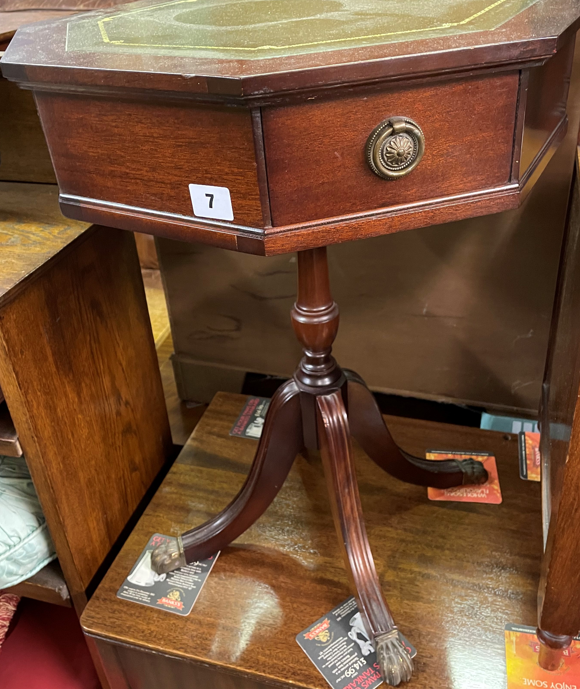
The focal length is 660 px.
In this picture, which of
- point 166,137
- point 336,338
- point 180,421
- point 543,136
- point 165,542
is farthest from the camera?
point 180,421

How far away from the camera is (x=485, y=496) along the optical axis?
1.08m

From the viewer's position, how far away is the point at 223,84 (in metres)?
0.48

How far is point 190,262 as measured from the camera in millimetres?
1324

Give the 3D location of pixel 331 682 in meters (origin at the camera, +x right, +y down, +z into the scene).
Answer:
(0.05, 0.42, 0.83)

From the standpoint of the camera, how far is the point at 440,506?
1067 mm

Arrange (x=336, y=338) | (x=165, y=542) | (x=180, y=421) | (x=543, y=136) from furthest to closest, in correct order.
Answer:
(x=180, y=421) → (x=336, y=338) → (x=165, y=542) → (x=543, y=136)

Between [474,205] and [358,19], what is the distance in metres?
0.22

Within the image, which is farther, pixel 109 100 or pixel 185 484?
pixel 185 484

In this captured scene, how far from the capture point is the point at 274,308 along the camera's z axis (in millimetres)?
1336

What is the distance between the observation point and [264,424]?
94 cm

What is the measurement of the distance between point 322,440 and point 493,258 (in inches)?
18.3

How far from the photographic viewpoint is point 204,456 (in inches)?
47.5

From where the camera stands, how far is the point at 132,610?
95 cm

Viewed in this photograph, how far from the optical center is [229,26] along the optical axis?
650 millimetres

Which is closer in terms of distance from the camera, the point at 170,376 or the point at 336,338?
the point at 336,338

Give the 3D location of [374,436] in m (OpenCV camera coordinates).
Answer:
(0.13, 0.14, 0.98)

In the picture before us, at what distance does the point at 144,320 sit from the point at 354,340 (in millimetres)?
426

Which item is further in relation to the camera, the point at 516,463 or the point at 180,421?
the point at 180,421

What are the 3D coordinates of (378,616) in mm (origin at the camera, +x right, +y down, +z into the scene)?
(114, 349, 850)

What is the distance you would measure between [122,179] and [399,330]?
0.77 meters

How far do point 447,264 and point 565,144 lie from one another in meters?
0.27

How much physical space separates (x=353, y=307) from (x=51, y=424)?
613mm
